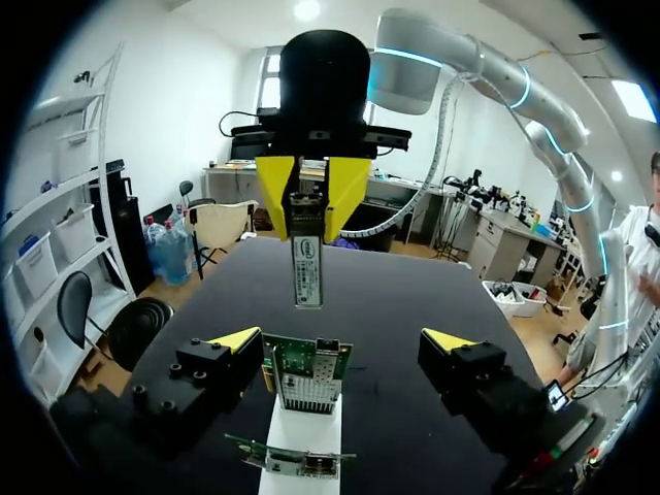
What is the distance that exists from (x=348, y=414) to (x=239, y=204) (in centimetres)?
126.3

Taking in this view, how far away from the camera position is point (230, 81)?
2.01 meters

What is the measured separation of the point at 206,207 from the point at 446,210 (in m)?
2.44

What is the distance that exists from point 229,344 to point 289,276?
372 mm

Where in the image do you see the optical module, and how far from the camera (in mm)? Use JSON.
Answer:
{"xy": [306, 269], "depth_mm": 119}

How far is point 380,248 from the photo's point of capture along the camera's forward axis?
90.53 inches

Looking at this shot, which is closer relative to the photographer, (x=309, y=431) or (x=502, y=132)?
(x=309, y=431)

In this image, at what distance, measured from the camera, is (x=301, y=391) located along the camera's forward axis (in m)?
0.16

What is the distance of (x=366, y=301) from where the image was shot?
16.25 inches

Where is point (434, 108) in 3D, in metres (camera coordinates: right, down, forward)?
(1.255, -1.903, 2.217)

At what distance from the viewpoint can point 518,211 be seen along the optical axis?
2126mm

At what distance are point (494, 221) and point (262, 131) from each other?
197.4cm

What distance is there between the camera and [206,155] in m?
2.18

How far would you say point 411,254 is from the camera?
2430 mm

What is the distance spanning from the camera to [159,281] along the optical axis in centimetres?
135.2

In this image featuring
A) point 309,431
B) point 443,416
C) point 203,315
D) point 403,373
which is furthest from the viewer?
point 203,315

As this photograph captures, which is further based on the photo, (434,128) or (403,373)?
(434,128)

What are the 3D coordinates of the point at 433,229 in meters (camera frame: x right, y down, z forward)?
(1.273, -0.310, 2.751)
